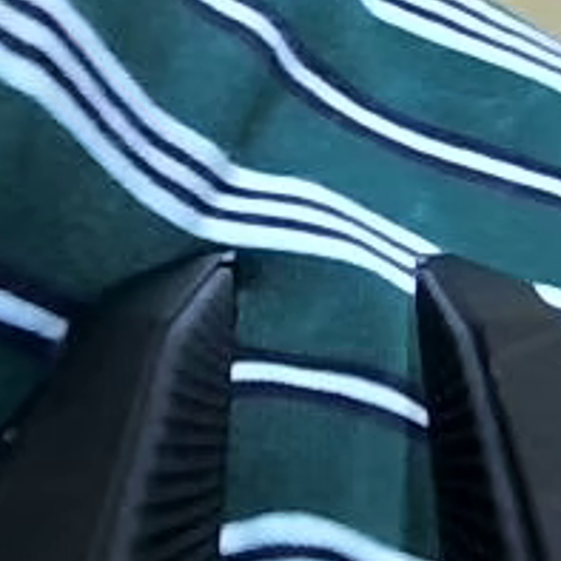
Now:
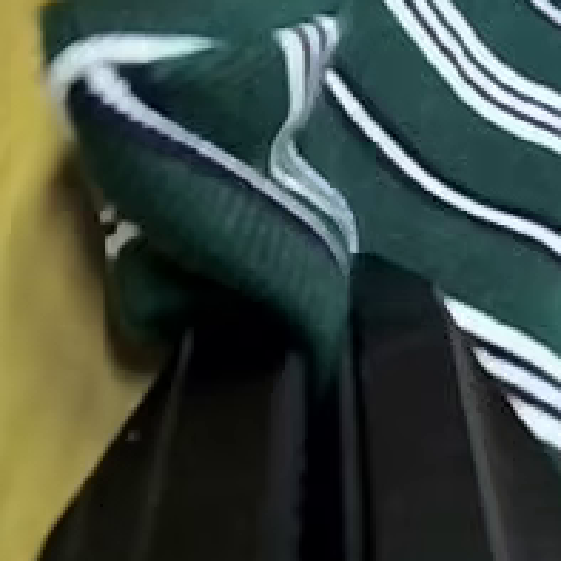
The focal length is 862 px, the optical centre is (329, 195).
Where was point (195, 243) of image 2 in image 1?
moved
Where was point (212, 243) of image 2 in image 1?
moved
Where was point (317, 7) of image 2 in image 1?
moved
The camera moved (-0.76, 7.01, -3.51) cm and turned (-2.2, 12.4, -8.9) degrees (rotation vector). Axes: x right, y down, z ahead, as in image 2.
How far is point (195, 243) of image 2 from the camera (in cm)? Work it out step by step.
In image 1: it moved, so can't triangulate
Depth ≈ 8.1 cm
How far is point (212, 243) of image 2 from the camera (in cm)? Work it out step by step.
In image 1: it moved, so can't triangulate
Depth ≈ 8.0 cm
